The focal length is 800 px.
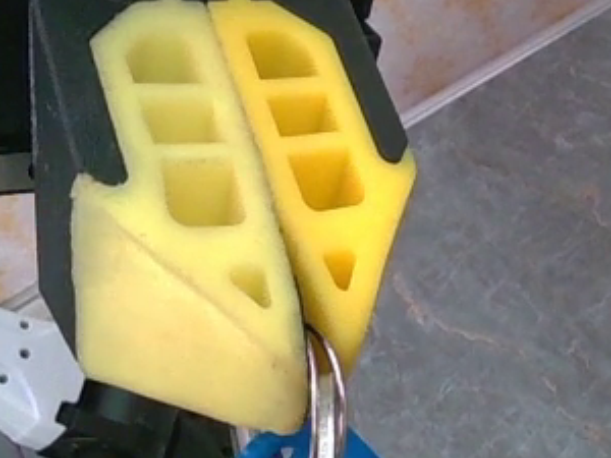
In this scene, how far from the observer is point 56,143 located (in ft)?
0.366

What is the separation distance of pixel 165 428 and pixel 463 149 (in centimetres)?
32.8

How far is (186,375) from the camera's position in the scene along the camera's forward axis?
107 mm

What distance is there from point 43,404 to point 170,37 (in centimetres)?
37.3

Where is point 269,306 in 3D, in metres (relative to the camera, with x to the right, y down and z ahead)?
(-0.004, 0.010, 0.100)

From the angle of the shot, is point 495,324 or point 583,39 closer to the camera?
point 495,324

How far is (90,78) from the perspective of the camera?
0.110 m

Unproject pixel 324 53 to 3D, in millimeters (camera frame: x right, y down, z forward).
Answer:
(3, -28, 128)

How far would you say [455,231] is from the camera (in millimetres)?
603

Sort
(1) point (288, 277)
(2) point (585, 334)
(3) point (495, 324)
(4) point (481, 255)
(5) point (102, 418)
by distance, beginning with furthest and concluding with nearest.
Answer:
(4) point (481, 255) > (3) point (495, 324) > (2) point (585, 334) > (5) point (102, 418) > (1) point (288, 277)

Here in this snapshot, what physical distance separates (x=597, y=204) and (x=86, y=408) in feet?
1.190

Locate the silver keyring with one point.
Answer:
(324,399)

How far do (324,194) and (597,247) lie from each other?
1.491 ft

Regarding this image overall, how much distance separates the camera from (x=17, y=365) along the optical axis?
0.449 meters

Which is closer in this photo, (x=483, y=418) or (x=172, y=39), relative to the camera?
(x=172, y=39)

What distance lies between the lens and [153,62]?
0.393 feet

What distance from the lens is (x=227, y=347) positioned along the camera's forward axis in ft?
0.330

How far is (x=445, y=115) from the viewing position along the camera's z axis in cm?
68.6
